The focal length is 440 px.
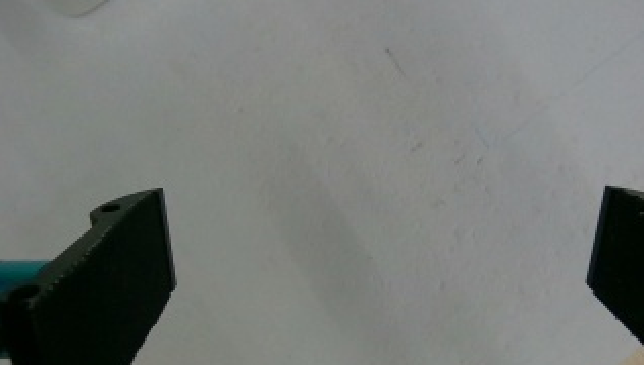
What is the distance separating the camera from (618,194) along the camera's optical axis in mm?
87

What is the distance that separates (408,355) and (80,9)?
0.666ft

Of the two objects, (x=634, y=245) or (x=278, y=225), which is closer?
(x=634, y=245)

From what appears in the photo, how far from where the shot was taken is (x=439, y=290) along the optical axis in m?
0.198

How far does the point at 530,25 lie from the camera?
0.654 ft

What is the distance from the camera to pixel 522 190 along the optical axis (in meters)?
0.200

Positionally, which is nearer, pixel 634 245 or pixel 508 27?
pixel 634 245

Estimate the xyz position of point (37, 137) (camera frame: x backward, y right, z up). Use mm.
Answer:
(-187, -119, 19)

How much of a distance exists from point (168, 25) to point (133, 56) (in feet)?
0.064

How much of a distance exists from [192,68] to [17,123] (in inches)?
2.99

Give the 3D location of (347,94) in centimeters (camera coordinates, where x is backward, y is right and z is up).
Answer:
(-19.4, 1.1, 3.9)

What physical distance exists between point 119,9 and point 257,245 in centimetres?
11.7

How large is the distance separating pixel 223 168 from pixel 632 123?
190 mm

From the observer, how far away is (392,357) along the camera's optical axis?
197mm

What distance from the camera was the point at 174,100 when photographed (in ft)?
0.623

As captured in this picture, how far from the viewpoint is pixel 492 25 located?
198 mm

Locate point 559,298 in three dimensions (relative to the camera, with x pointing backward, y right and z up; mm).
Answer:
(-201, 109, -53)

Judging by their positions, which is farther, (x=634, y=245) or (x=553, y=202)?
(x=553, y=202)

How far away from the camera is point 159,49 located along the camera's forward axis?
18.9cm

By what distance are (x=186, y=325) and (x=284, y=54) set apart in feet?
0.407

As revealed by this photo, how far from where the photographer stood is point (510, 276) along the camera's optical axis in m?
0.200
